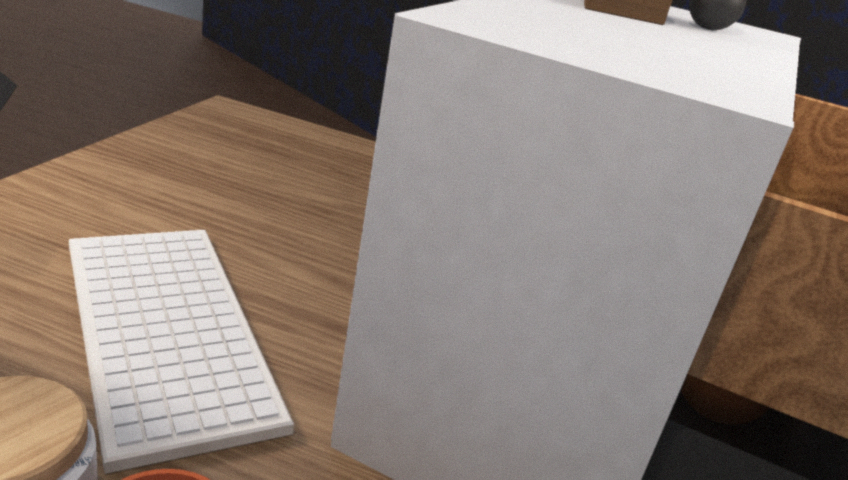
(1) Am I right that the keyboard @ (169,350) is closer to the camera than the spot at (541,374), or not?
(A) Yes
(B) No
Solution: B
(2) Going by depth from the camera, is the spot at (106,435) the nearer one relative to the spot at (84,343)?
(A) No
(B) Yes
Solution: B
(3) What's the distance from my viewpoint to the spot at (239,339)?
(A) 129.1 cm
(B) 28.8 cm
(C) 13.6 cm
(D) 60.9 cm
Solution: D
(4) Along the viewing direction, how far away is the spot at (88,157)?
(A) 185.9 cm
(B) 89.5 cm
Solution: B
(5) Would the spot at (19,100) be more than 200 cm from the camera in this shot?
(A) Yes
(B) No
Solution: A
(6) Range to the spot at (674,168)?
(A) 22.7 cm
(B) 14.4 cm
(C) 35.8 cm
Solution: C
